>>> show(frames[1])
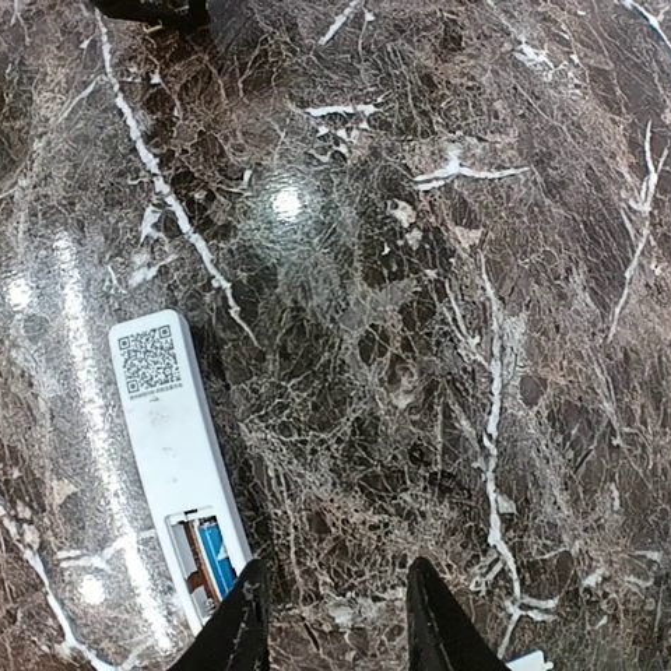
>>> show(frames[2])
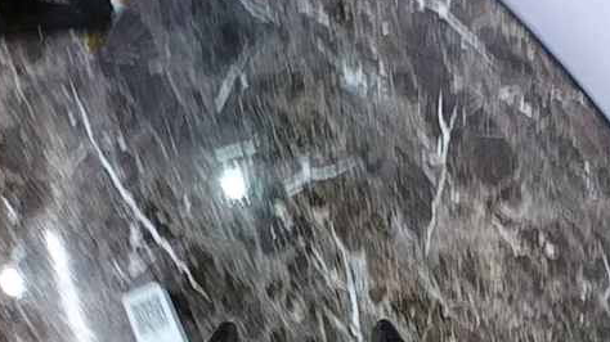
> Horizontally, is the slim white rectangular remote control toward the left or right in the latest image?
left
